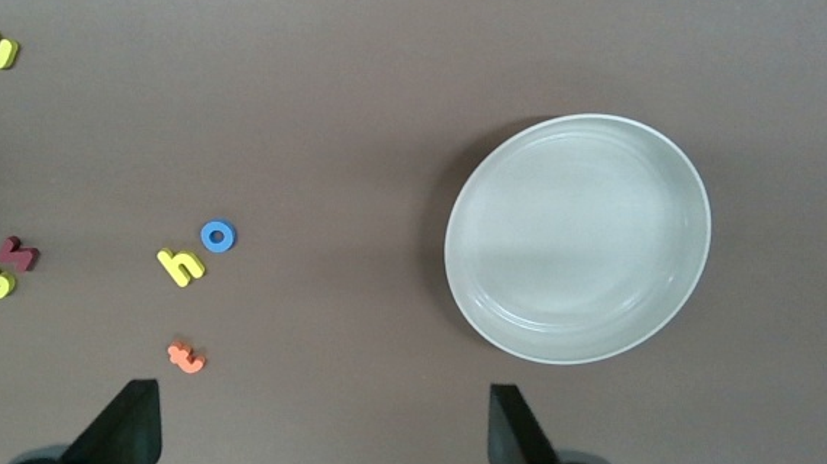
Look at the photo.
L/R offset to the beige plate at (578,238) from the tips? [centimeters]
Probably 17.8 centimeters right.
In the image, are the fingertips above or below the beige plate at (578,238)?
The fingertips appear below the beige plate at (578,238) in the image.
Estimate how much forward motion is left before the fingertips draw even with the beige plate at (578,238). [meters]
About 0.272 meters, forward only.
